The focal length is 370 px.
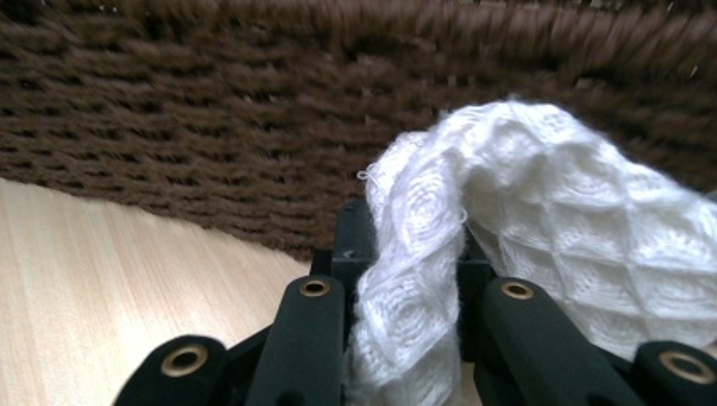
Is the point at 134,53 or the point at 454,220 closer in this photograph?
the point at 454,220

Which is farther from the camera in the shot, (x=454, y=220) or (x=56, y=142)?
(x=56, y=142)

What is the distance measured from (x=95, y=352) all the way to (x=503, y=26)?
0.192 m

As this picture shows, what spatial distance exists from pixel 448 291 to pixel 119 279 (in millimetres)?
172

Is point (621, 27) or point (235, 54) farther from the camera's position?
point (235, 54)

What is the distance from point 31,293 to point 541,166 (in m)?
0.221

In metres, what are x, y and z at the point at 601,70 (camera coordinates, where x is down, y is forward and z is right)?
(-0.027, 0.076, 0.050)

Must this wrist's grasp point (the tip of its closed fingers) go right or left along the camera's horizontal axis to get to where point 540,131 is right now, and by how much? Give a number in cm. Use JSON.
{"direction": "right", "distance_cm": 2.5}

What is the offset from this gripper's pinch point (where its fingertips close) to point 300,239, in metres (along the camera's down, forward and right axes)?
(0.010, 0.051, -0.034)

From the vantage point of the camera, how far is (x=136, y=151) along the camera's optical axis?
5.76 inches

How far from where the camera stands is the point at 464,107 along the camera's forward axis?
82 mm

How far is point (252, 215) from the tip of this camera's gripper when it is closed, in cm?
7.1

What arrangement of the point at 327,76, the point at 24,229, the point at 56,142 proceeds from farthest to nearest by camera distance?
the point at 24,229 > the point at 56,142 > the point at 327,76

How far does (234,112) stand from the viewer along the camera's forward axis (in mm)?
116

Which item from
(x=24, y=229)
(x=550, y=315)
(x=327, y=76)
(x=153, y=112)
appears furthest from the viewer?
(x=24, y=229)

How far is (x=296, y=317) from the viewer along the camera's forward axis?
0.211ft

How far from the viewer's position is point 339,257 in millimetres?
80

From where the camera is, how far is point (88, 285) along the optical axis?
17.4 cm

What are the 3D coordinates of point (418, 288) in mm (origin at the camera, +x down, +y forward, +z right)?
(15, 64, 10)

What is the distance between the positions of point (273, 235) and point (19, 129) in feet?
0.386

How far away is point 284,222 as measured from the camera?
0.513ft

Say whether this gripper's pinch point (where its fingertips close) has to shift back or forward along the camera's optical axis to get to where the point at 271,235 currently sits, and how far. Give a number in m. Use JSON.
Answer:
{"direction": "forward", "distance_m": 0.056}

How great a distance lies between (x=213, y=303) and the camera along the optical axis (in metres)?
0.168

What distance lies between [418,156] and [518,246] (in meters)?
0.037

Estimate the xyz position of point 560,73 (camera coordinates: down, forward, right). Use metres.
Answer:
(-0.027, 0.077, 0.043)

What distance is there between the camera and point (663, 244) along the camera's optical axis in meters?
0.074

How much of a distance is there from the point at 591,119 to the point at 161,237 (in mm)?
191
